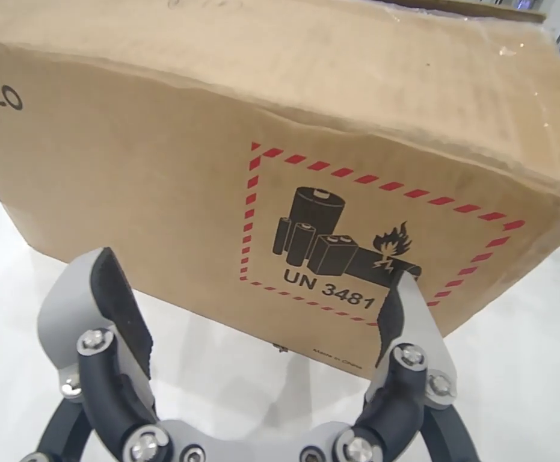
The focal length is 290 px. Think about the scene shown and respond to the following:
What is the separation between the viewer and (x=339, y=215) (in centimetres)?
11.0

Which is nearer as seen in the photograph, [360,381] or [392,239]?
[392,239]

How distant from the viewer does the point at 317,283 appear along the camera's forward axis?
0.138 metres

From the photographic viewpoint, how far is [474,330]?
245 mm

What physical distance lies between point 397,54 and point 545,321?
294 mm

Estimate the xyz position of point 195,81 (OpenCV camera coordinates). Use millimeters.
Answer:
(-26, -46, 89)

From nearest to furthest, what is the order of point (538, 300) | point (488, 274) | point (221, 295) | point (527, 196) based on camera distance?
point (527, 196), point (488, 274), point (221, 295), point (538, 300)

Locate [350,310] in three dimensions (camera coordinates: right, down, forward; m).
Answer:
(0.036, 0.040, 0.146)

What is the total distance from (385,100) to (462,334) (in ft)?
0.739

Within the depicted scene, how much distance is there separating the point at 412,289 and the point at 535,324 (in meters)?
0.244

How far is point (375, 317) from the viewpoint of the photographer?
0.476ft

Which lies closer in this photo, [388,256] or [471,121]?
[471,121]

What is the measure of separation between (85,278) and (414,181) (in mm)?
106

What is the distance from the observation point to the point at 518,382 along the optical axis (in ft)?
0.713

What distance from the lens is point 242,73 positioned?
9.3cm

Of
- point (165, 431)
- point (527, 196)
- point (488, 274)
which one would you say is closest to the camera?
point (165, 431)

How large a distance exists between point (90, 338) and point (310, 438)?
0.208 ft

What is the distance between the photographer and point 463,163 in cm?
8.5

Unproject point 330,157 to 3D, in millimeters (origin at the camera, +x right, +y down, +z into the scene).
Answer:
(16, -23, 95)

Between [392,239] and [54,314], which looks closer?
[54,314]

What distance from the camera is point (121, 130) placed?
0.107 m

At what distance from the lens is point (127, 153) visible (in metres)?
0.115

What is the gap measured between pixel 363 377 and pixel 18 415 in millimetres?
217
